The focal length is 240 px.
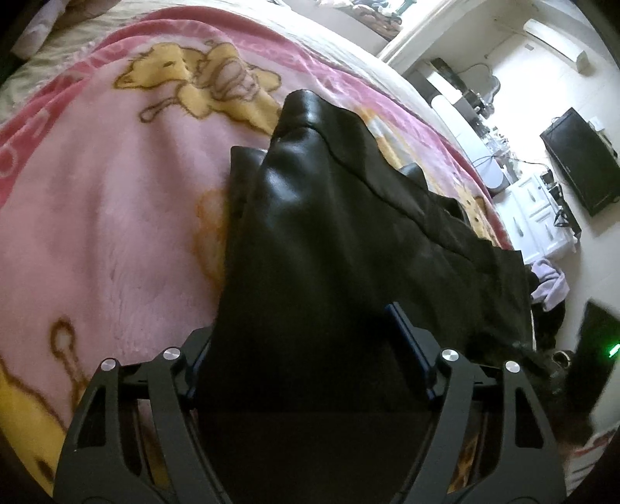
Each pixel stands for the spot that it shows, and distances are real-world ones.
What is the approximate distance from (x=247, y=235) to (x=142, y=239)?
7.0 centimetres

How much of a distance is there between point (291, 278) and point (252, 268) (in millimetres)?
13

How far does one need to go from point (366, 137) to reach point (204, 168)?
107 mm

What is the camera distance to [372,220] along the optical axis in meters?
0.121

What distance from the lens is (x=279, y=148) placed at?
9.7 cm

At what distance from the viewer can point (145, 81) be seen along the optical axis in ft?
0.476

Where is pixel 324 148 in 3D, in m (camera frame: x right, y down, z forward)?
(0.007, -0.048, 0.108)

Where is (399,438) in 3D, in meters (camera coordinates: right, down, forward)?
(0.041, 0.086, 0.077)

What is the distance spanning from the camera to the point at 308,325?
0.248 ft

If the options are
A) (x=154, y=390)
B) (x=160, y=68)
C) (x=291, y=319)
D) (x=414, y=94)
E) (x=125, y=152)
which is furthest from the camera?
(x=414, y=94)

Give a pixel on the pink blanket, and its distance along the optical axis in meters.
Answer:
(116, 216), 0.097 meters

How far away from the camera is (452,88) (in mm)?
1541

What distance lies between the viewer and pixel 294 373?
0.225 feet

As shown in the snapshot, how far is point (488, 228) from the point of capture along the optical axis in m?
0.456

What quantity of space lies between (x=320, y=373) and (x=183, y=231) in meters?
0.098

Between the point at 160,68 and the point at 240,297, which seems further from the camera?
the point at 160,68

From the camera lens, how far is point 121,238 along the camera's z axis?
0.310 ft

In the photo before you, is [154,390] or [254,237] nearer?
[154,390]
